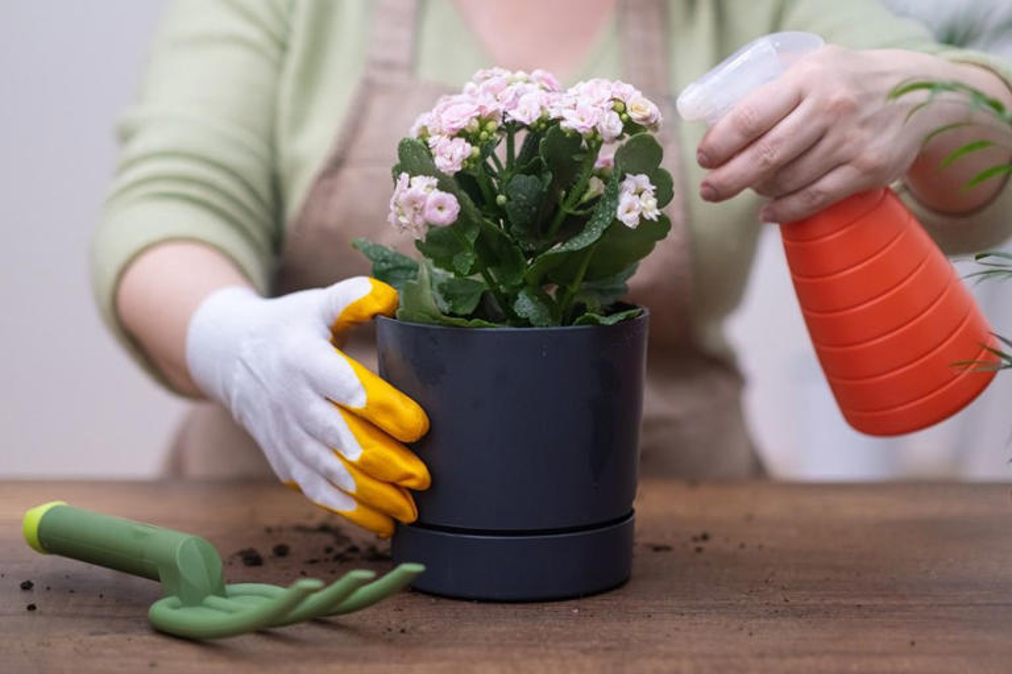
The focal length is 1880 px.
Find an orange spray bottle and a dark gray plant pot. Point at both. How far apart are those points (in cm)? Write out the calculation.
Orange spray bottle: pixel (867, 281), depth ≈ 103.1 cm
Dark gray plant pot: pixel (522, 454), depth ≈ 97.3 cm
Offset in the image plane ≈ 21.1 cm
Depth offset = 103.1 − 97.3 = 5.8 cm
Straight-line distance = √(offset in the image plane² + depth offset²) = √(21.1² + 5.8²) = 21.9 cm
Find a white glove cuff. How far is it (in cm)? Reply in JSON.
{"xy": [219, 338], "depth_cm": 112.7}
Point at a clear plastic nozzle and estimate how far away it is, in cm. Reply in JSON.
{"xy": [743, 74], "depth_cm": 104.9}
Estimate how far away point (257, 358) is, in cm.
108.1
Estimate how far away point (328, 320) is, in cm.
105.3
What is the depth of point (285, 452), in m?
1.07
